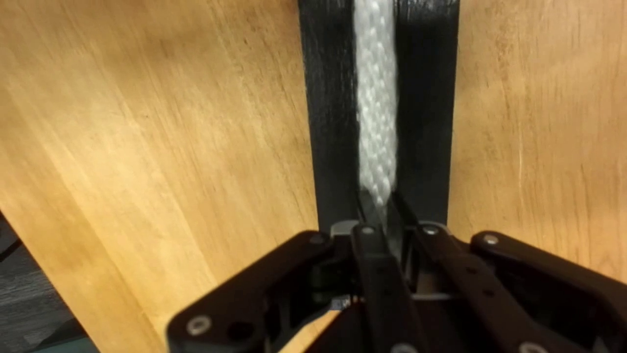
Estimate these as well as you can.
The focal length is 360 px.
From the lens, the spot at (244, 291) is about 4 in away.
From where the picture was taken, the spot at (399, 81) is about 6 in away.
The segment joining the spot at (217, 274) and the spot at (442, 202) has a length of 7 in.
